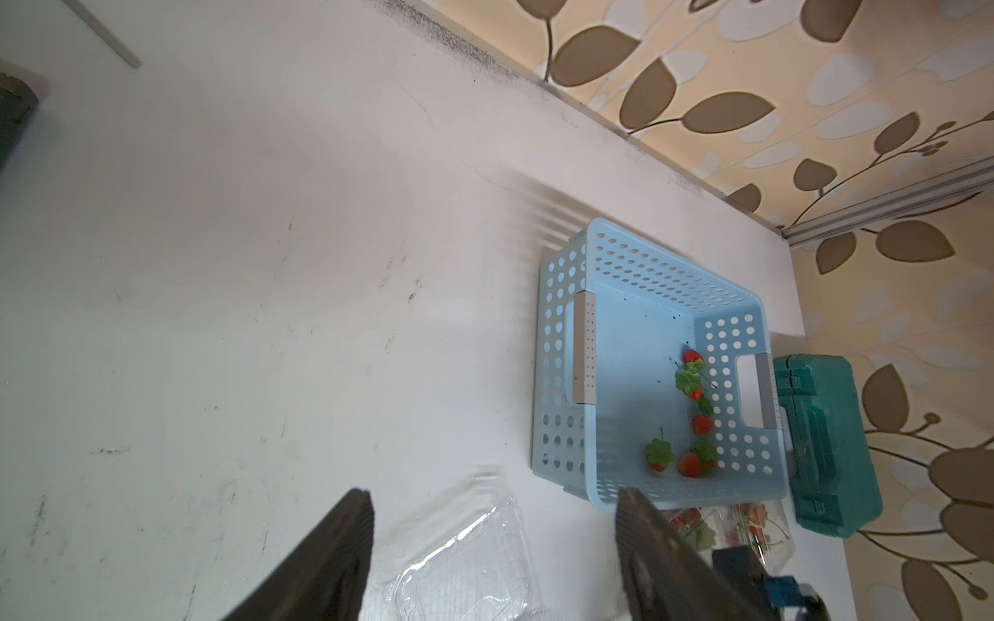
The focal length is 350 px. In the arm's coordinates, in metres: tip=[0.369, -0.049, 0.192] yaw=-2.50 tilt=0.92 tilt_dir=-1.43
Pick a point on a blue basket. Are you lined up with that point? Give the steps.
Blue basket: pixel (629, 305)
Going straight down, the gripper lands at: (358, 456)
Gap right in the picture ≈ 0.292 m
Gap up in the picture ≈ 0.147 m
Picture right, in the arm's axes = (cos(yaw), sin(yaw)) = (cos(-2.50), sin(-2.50)) = (-0.801, -0.598)
Picture up, in the arm's axes = (-sin(yaw), cos(yaw)) = (0.598, -0.801)
Move = gap right × picture right + gap up × picture up = 0.292 × (-0.801, -0.598) + 0.147 × (0.598, -0.801) = (-0.146, -0.292) m
Goal = tip + move = (0.369, -0.049) + (-0.146, -0.292) = (0.223, -0.341) m
Length of the move = √((-0.146)² + (-0.292)²) = 0.326 m
Lined up (within 0.02 m)? 0.326 ≥ 0.02, so no
